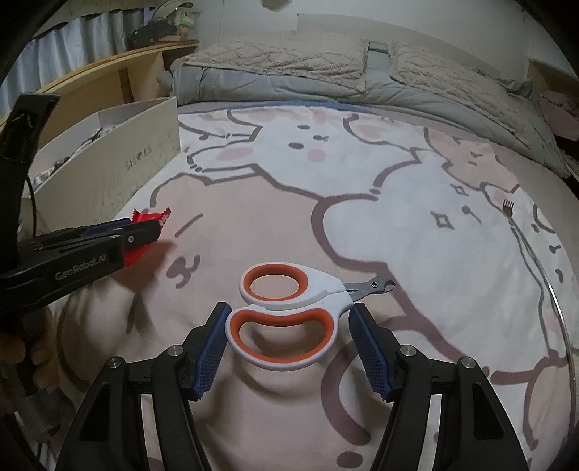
Pixel (329,283) or pixel (397,230): which one is farther away from the camera?
(A) pixel (397,230) (B) pixel (329,283)
A
Kindly provide the distance between pixel (109,183) and pixel (350,232).
(A) 29.0 cm (B) 14.8 cm
A
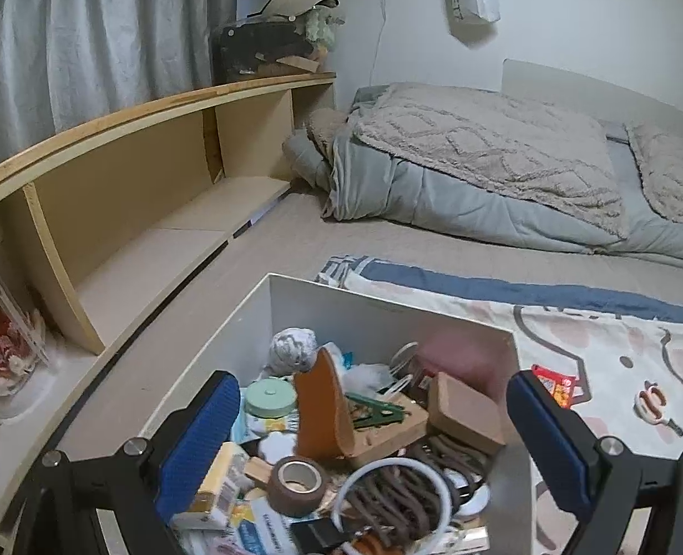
Pixel (472,39) or pixel (228,497): which one is farther away from the camera?
(A) pixel (228,497) (B) pixel (472,39)
B
Kindly provide the distance between pixel (357,459) and pixel (231,396).
(A) 41.1 cm (B) 9.9 cm (C) 25.5 cm (D) 15.9 cm
D
